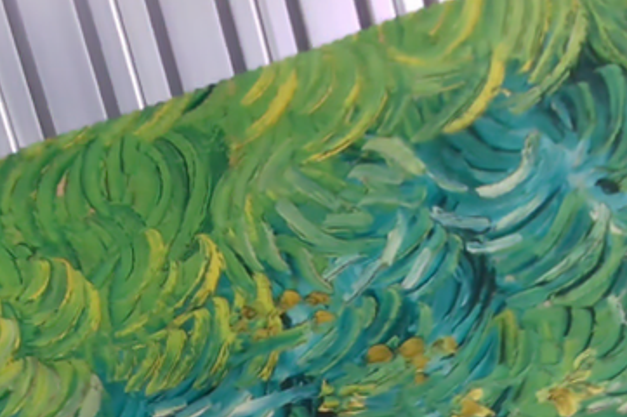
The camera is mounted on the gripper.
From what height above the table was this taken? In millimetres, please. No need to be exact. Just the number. 459
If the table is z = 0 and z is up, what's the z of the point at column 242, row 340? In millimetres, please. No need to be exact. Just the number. 0
